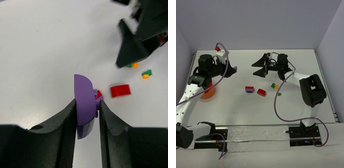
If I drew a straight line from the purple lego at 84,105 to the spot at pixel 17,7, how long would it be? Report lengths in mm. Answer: approximately 474 millimeters
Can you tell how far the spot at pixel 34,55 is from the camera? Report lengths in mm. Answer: approximately 425 millimeters
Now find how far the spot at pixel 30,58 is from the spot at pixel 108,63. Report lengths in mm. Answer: approximately 244 millimeters
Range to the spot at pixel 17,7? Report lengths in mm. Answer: approximately 459 millimeters
